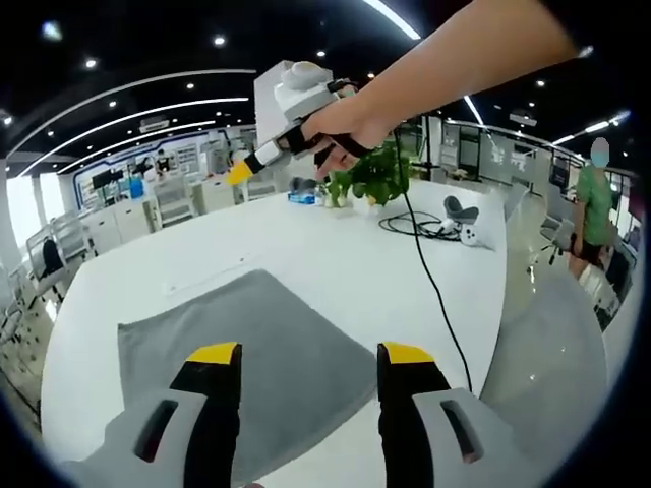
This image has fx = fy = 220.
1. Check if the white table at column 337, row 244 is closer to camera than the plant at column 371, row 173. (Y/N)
Y.
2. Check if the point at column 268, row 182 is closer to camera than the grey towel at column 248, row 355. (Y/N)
N.
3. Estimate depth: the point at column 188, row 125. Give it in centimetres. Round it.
Around 478 centimetres.
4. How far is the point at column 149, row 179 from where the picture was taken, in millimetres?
Around 2317 millimetres.
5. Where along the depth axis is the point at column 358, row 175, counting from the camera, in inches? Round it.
Around 29 inches.
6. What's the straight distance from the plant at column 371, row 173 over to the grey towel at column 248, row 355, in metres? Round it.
Around 0.68 metres.
